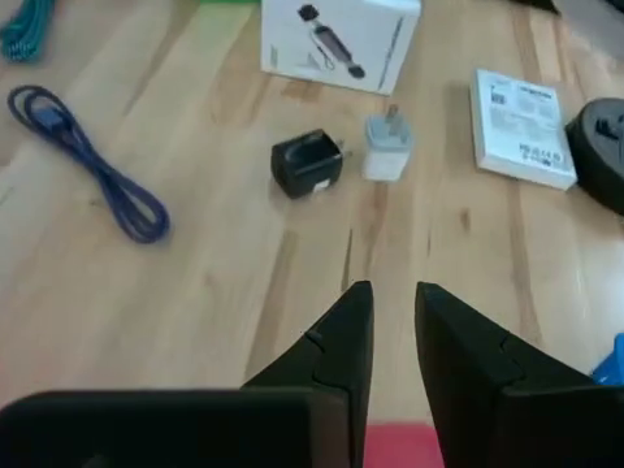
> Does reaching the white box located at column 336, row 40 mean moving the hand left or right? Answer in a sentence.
For alignment with the white box located at column 336, row 40, the direction of travel is left.
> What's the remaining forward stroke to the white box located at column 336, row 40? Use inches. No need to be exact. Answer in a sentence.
The forward offset of the white box located at column 336, row 40 from the gripper's fingertips along the gripper's pointing direction is 11 inches.
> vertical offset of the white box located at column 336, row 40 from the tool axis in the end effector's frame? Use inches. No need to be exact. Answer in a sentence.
On the wrist cam picture, the white box located at column 336, row 40 is away from where the fingers aim, vertically, by 3 inches up.
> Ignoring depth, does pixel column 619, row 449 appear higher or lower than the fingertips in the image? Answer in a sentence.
In the image, pixel column 619, row 449 appears lower than the fingertips.
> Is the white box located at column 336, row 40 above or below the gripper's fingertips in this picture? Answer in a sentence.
The white box located at column 336, row 40 appears above the gripper's fingertips in the picture.
